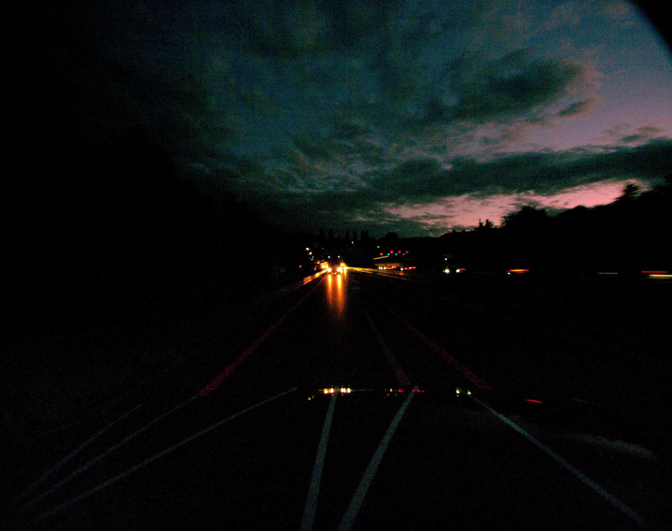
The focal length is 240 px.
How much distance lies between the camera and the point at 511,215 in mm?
67886

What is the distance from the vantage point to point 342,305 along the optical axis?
386 inches

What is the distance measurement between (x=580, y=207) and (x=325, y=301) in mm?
63245

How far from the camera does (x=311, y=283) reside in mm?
22957

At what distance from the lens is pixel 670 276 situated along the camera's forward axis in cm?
2023

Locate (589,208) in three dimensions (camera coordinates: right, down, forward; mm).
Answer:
(50692, -12045, 47493)

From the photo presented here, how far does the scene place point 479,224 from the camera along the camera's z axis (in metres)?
71.3

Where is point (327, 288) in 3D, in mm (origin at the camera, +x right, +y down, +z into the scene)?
(-706, 1472, 17423)

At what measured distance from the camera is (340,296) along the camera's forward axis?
12.6 metres

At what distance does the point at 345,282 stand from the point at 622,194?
49.1 meters

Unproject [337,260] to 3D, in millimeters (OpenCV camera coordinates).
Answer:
(96, -1482, 46623)

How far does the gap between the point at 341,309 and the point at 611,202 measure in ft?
182

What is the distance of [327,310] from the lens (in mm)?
8845

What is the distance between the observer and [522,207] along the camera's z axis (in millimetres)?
58974

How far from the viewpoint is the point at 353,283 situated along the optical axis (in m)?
20.7
